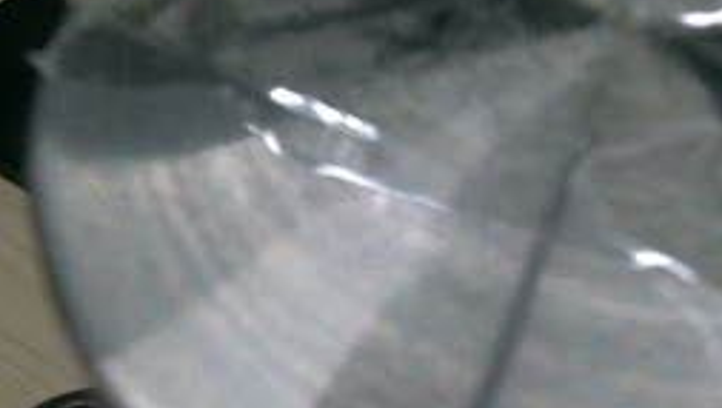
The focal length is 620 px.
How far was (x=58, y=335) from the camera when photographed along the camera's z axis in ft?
0.753

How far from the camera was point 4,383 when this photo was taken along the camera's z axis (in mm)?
219

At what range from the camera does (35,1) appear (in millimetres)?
325

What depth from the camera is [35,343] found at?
0.747ft

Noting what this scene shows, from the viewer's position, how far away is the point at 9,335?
230mm

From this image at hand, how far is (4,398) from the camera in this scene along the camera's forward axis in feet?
0.706

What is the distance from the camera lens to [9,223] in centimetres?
26.2

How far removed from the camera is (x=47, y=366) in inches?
8.74

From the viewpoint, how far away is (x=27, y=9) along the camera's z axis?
0.321 m
